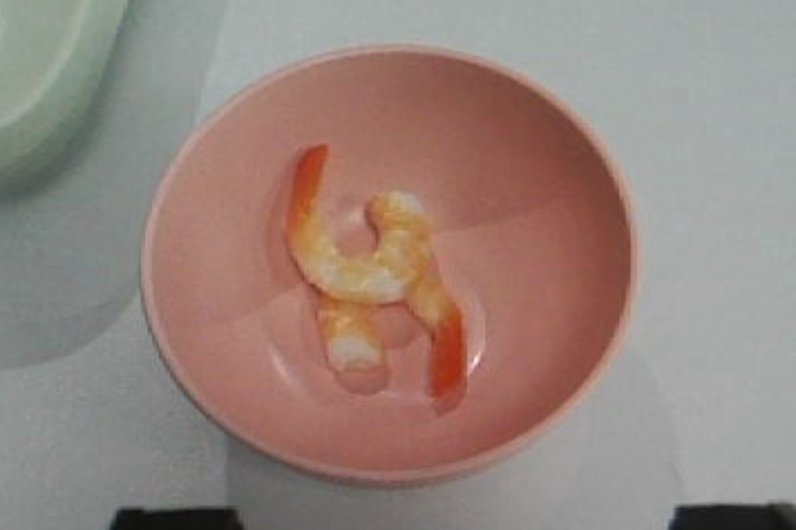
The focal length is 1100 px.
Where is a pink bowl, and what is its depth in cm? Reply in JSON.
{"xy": [515, 180], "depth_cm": 33.9}
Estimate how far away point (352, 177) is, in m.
0.348
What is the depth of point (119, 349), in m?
0.351
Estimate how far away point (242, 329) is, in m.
0.328
